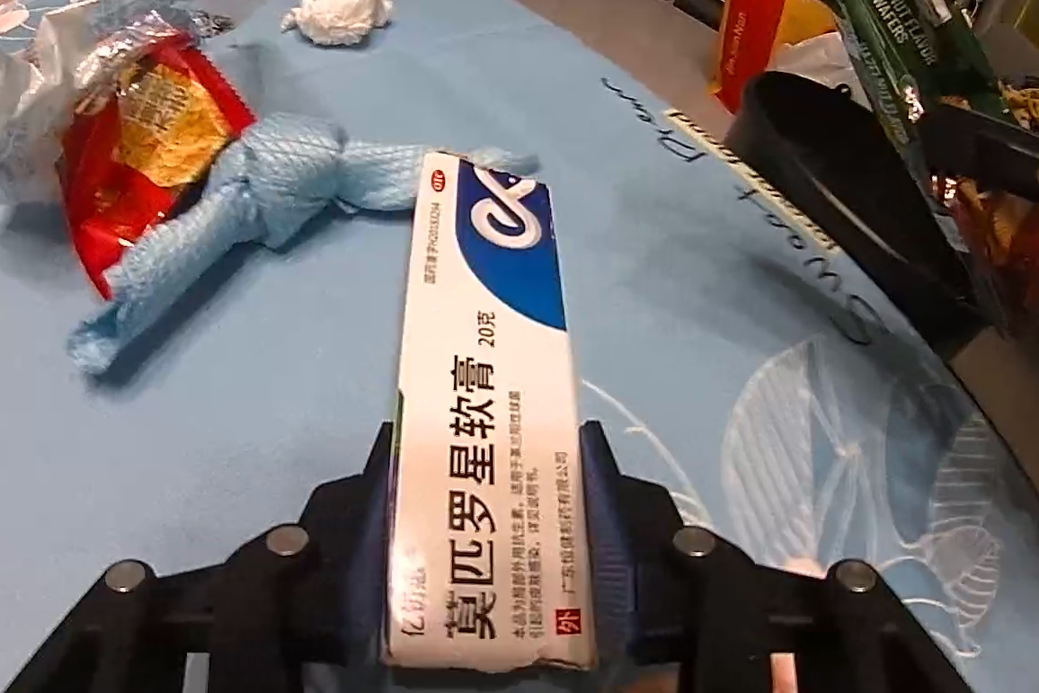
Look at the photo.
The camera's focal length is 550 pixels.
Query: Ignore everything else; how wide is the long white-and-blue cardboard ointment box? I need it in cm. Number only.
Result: 3.9
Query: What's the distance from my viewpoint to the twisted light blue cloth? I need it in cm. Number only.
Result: 14.2
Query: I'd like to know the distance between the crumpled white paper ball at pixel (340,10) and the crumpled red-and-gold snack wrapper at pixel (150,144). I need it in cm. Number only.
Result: 11.7
